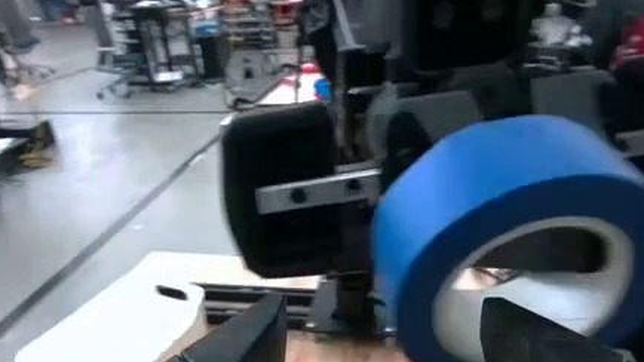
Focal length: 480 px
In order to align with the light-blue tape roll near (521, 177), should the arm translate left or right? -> right
